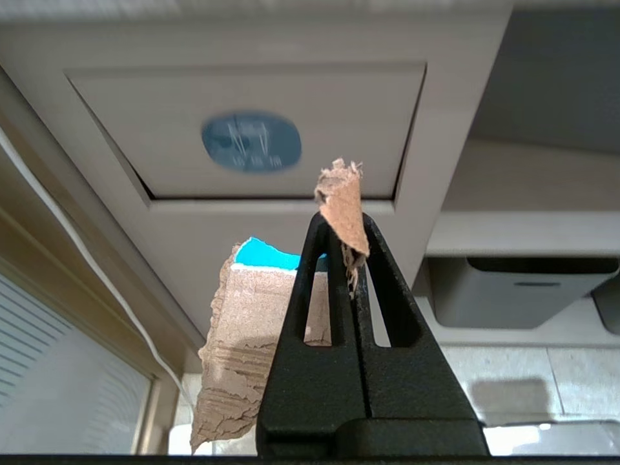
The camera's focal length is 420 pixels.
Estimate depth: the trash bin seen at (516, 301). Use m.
0.813 meters
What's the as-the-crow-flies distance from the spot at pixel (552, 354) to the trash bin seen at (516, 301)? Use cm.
26.3 centimeters
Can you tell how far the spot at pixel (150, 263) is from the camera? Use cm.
63.0 centimeters
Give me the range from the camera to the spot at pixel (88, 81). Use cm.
35.1 centimeters
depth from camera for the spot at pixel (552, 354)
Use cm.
96.3 centimeters
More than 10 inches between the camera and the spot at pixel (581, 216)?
yep
